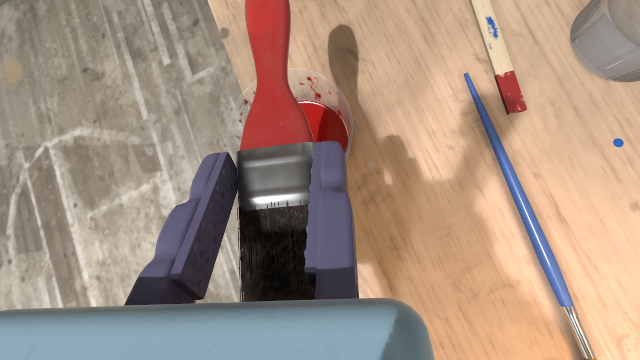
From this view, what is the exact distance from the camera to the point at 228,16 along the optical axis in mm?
248

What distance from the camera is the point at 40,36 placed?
1421mm

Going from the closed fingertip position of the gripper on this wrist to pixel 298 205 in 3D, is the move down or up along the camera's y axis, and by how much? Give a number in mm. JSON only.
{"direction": "down", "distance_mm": 20}

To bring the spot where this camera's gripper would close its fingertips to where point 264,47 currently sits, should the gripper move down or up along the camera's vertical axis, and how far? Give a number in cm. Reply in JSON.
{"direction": "up", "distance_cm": 5.0}

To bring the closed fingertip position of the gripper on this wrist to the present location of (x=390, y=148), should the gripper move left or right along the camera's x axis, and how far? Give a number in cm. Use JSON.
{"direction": "right", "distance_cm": 5.4}

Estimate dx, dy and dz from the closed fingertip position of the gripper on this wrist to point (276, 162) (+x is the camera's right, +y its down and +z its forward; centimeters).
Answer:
(-1.6, 0.2, 0.1)

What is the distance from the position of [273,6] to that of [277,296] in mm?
127

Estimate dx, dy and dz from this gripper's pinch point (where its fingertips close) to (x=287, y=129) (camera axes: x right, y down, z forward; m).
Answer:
(-0.012, -0.012, 0.004)

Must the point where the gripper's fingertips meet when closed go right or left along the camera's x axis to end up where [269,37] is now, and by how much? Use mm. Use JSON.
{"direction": "left", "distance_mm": 21}

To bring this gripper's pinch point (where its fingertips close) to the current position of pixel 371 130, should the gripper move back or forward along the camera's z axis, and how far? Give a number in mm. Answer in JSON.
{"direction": "forward", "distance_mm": 97}

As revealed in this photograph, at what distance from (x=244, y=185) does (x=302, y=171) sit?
25mm

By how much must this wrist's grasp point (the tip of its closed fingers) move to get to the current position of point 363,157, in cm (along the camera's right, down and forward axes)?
(3.5, -0.7, 9.6)

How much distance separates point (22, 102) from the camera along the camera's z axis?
1386mm

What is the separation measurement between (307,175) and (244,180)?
2.7 centimetres

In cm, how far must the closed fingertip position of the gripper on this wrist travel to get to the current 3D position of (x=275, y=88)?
3.6

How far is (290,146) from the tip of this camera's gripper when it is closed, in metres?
0.012

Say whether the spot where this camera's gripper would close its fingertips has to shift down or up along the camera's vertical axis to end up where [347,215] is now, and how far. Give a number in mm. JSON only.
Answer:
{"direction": "down", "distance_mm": 20}

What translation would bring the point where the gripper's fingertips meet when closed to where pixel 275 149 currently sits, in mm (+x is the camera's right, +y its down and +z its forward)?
(-17, -3, 2)

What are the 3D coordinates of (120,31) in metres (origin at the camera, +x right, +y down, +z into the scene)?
(-0.943, -0.702, 1.351)

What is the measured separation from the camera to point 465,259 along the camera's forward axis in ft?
0.639
